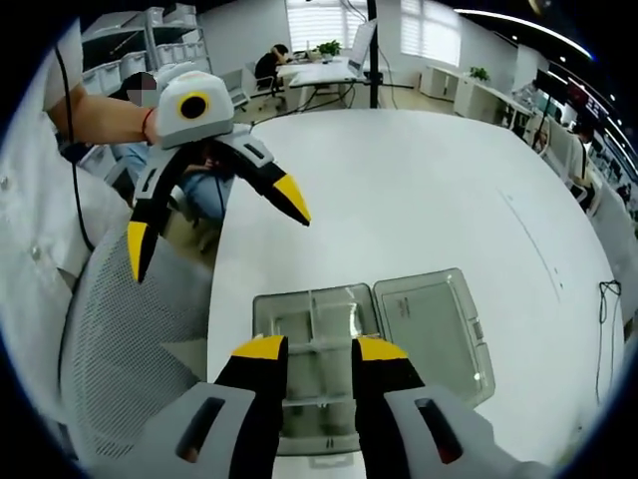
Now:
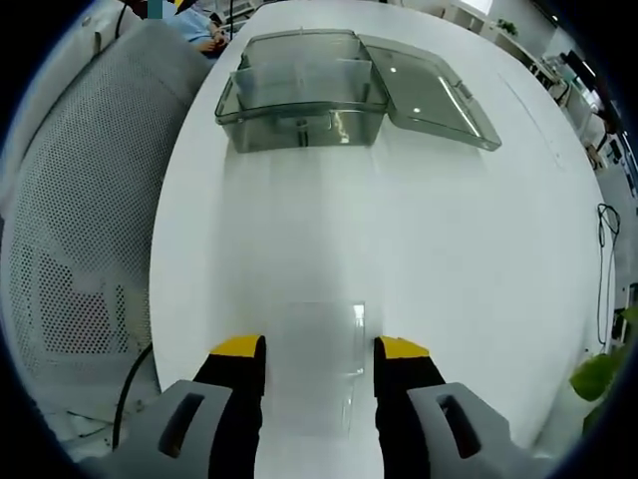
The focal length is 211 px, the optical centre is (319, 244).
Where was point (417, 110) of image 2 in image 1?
hidden
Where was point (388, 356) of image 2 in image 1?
on the gripper
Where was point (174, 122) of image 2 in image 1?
[192, 356]
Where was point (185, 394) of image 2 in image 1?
on the gripper
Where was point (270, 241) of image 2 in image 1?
out of view
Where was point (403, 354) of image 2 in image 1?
on the gripper
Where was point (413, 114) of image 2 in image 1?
hidden
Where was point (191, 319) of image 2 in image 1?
out of view
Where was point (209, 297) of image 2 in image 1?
out of view
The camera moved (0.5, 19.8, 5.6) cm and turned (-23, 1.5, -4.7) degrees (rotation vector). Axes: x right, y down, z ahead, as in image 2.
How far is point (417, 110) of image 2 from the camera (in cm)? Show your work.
Same point in image 1: hidden, so can't triangulate
Depth ≈ 13.4 cm
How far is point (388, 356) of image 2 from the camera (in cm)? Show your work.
Same point in image 1: it moves with the camera, so can't triangulate
Depth ≈ 8.0 cm
